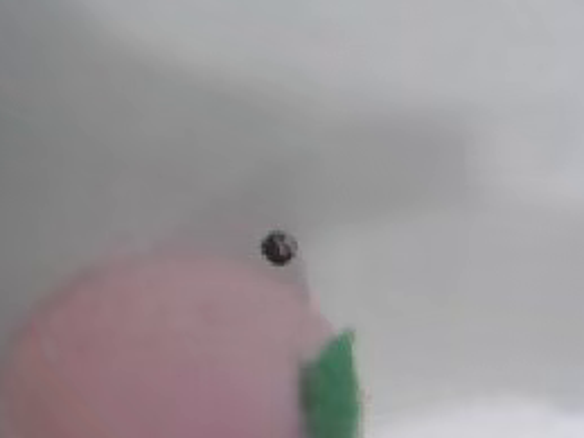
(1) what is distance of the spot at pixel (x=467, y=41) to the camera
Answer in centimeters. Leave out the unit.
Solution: 12.9
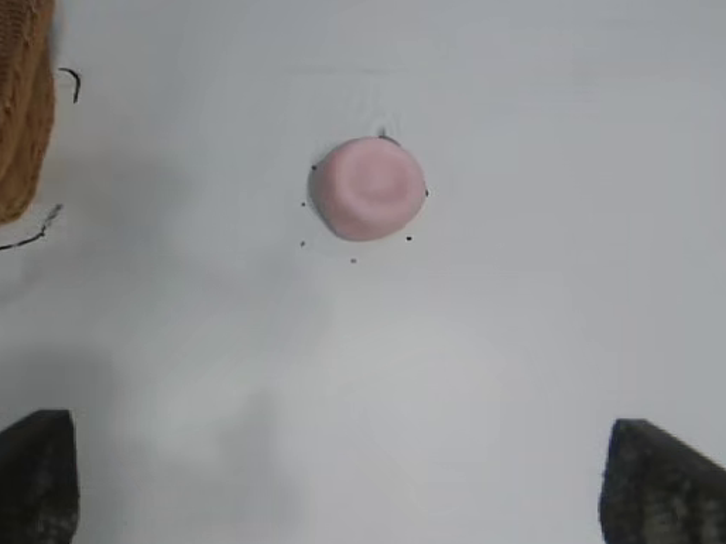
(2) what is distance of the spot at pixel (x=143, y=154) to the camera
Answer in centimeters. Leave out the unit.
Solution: 48.2
